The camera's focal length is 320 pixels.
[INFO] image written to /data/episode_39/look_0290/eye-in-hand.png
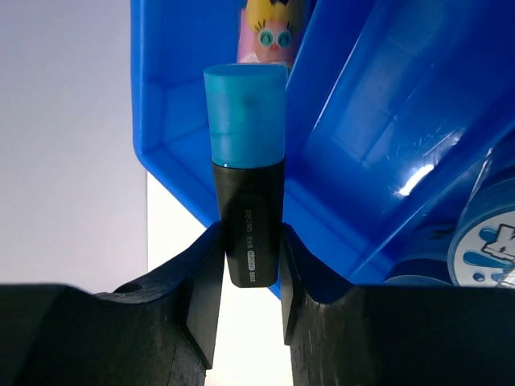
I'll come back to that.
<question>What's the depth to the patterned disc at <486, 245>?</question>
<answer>~11.0cm</answer>
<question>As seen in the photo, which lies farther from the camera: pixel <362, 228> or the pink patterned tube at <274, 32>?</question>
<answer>pixel <362, 228></answer>
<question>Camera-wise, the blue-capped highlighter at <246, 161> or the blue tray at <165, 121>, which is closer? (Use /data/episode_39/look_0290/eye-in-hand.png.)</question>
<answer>the blue-capped highlighter</answer>
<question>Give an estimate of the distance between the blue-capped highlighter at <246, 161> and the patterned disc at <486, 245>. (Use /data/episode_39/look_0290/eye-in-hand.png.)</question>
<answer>~9.0cm</answer>
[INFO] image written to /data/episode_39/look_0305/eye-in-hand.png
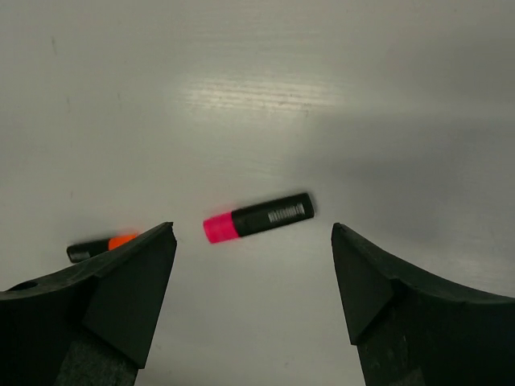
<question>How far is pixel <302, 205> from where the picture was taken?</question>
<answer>~27.5cm</answer>
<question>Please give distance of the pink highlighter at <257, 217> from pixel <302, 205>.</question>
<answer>~4.3cm</answer>
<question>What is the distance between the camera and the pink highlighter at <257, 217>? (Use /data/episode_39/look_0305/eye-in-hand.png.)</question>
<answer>~28.6cm</answer>
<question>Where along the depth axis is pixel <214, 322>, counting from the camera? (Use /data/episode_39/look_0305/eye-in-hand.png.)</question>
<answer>~35.4cm</answer>
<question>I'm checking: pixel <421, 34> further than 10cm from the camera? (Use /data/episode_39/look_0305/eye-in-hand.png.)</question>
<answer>yes</answer>
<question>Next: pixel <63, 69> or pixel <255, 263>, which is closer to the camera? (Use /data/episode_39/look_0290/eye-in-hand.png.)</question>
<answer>pixel <255, 263></answer>
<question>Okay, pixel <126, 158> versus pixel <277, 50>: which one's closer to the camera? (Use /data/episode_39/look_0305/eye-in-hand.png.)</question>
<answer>pixel <277, 50></answer>
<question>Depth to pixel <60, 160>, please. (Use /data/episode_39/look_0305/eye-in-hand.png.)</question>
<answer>~35.1cm</answer>
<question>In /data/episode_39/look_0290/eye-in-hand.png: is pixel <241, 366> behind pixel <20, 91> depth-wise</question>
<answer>yes</answer>
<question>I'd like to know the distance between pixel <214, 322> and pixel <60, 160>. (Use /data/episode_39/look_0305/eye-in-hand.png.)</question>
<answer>~25.2cm</answer>
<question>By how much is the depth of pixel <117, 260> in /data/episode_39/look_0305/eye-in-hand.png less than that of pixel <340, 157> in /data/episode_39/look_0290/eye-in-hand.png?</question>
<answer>12.0cm</answer>
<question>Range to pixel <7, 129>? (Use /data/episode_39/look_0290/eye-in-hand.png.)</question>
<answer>~26.7cm</answer>
